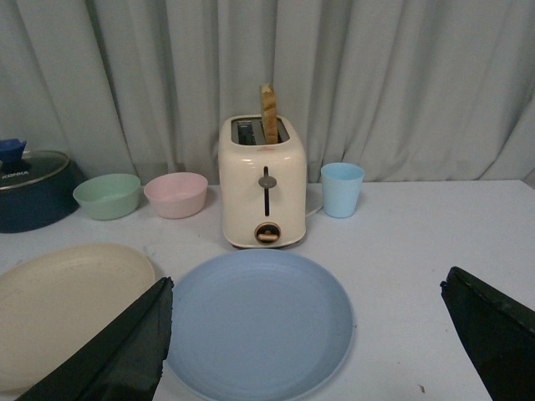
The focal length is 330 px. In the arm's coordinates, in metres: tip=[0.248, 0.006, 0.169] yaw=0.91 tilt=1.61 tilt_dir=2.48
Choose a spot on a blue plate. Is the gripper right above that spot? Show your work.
Blue plate: at (264, 322)
Spot straight below the gripper: below the picture
Offset right in the picture ≈ -0.017 m
Offset up in the picture ≈ 0.212 m
Picture right, in the arm's axes = (cos(yaw), sin(yaw)) = (cos(0.91), sin(0.91)) = (0.614, 0.790)
Picture up, in the arm's axes = (-sin(yaw), cos(yaw)) = (-0.790, 0.614)
Move = offset right × picture right + offset up × picture up = -0.017 × (0.614, 0.790) + 0.212 × (-0.790, 0.614) = (-0.178, 0.117) m
Target = tip + move = (0.248, 0.006) + (-0.178, 0.117) = (0.070, 0.123) m
Distance to move = √((-0.178)² + 0.117²) = 0.213 m
Lined up (within 0.02 m)? 0.213 ≥ 0.02, so no
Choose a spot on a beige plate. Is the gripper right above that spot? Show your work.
Beige plate: at (60, 296)
Spot straight below the gripper: below the picture
Offset right in the picture ≈ -0.287 m
Offset up in the picture ≈ 0.249 m
Picture right, in the arm's axes = (cos(yaw), sin(yaw)) = (cos(0.91), sin(0.91)) = (0.614, 0.790)
Picture up, in the arm's axes = (-sin(yaw), cos(yaw)) = (-0.790, 0.614)
Move = offset right × picture right + offset up × picture up = -0.287 × (0.614, 0.790) + 0.249 × (-0.790, 0.614) = (-0.373, -0.074) m
Target = tip + move = (0.248, 0.006) + (-0.373, -0.074) = (-0.125, -0.068) m
Distance to move = √((-0.373)² + (-0.074)²) = 0.380 m
Lined up (within 0.02 m)? 0.380 ≥ 0.02, so no
